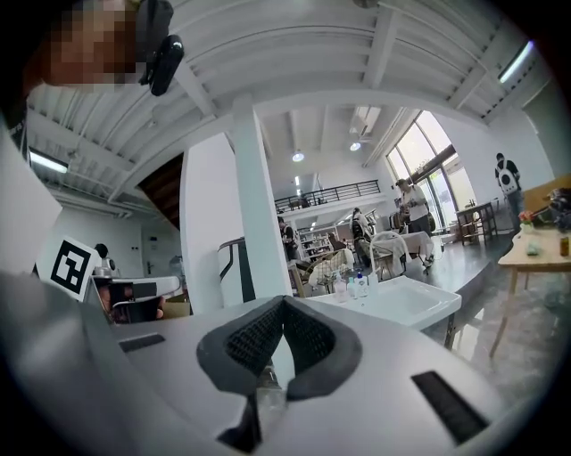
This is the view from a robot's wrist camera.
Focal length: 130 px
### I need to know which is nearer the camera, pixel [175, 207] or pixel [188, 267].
Pixel [188, 267].

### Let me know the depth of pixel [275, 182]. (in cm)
Roughly 676 cm.

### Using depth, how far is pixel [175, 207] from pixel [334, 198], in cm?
Roughly 638 cm.

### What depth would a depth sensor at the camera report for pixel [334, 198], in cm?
Roughly 645 cm.

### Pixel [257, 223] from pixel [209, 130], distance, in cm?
Roughly 135 cm.

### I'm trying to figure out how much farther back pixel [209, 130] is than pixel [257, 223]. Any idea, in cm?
Roughly 35 cm.

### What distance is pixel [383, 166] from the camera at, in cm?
Roughly 541 cm.

